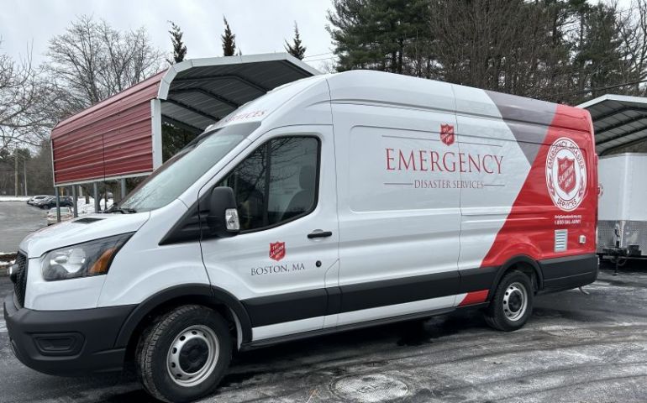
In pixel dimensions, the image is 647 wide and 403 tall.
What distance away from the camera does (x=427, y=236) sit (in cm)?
490

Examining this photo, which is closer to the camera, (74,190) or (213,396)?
(213,396)

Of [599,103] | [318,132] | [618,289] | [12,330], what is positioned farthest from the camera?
[599,103]

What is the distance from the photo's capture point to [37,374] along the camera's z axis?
434 cm

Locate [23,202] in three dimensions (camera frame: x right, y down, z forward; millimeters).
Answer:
(-35405, 149, 58656)

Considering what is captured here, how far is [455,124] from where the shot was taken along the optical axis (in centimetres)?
523

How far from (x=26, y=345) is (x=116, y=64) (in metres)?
28.9

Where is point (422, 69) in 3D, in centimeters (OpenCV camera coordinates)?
(372, -499, 1870)

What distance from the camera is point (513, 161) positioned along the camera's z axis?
18.7 feet

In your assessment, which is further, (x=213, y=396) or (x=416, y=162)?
(x=416, y=162)

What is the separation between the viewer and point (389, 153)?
4688mm

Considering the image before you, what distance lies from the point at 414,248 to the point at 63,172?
1126 centimetres

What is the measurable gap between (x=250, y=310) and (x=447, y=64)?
13.7 meters

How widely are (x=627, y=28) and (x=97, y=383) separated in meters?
27.1

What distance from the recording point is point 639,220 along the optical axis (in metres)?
9.84

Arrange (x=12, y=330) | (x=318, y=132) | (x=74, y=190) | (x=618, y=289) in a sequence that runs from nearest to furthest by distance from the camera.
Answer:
(x=12, y=330), (x=318, y=132), (x=618, y=289), (x=74, y=190)

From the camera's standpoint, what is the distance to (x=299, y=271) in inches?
162

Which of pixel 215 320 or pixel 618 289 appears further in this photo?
pixel 618 289

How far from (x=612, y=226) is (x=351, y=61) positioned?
1569 centimetres

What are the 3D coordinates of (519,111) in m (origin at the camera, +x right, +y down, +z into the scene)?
(2.31, -1.06, 5.84)

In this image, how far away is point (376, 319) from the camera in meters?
4.65

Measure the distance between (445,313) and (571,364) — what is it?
4.04 ft

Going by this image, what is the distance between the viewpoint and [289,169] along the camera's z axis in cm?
414
